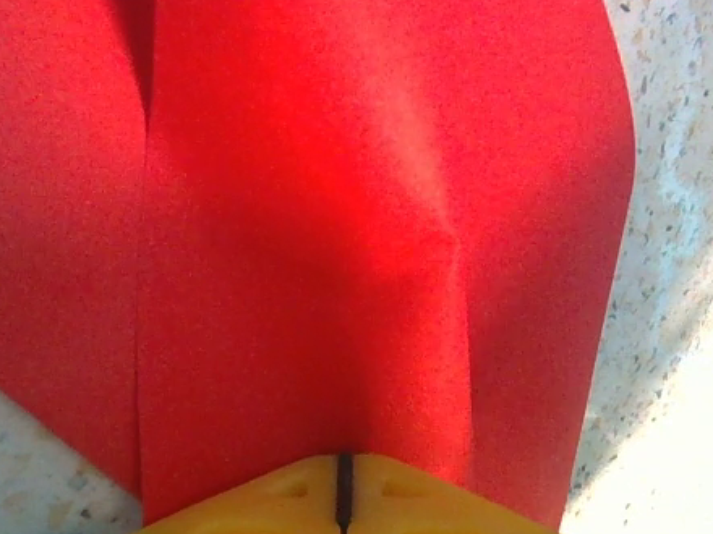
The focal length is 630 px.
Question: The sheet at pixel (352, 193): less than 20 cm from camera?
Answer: yep

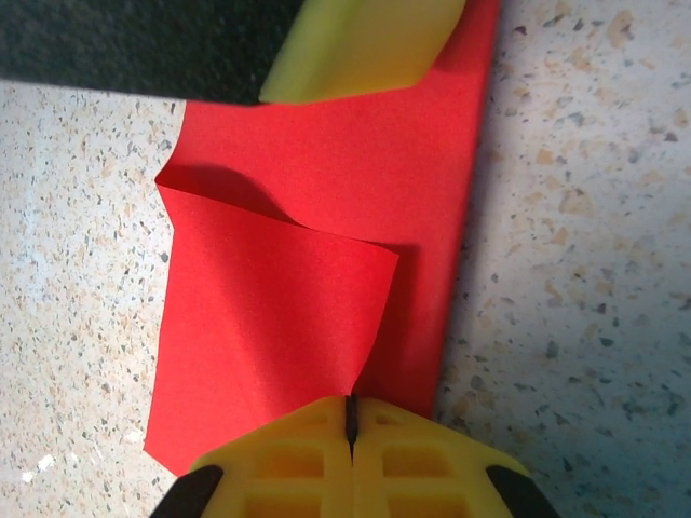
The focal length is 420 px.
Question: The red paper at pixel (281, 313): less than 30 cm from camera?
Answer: yep

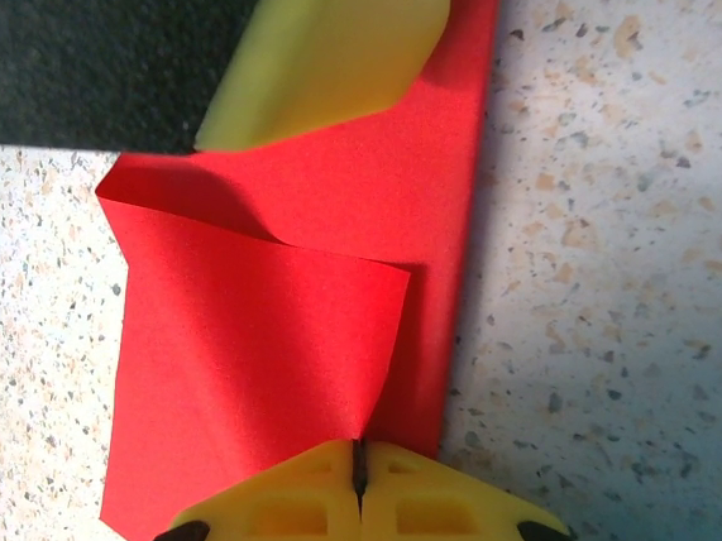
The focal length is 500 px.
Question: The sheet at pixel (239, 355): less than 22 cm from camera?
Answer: yep

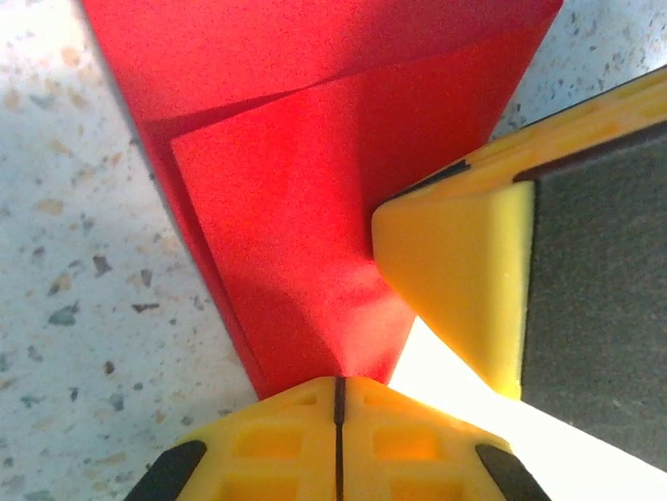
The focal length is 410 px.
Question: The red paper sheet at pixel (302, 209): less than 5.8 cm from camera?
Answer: nope

